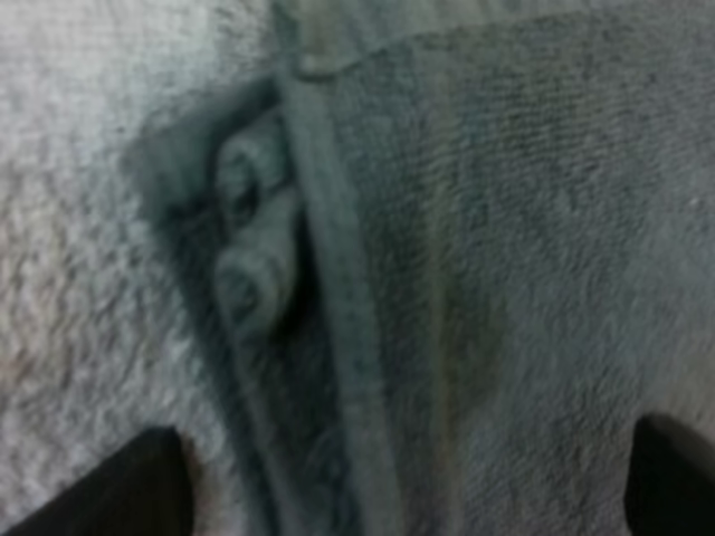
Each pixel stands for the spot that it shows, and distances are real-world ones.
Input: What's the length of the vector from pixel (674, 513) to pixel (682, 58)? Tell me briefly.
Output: I get 12.4 cm.
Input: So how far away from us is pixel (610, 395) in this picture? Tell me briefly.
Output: Roughly 15.2 cm from the viewpoint.
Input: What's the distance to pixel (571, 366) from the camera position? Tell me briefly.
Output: Roughly 14.3 cm from the viewpoint.
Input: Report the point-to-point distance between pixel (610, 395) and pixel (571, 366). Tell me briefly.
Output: I'd say 1.7 cm.
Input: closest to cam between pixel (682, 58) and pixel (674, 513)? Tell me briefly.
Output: That would be pixel (674, 513).
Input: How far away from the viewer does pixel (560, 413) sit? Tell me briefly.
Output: 14.3 cm, roughly.
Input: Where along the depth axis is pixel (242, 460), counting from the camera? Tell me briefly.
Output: Maybe 10.1 cm.
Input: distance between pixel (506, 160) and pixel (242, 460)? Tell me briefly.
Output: approx 6.7 cm
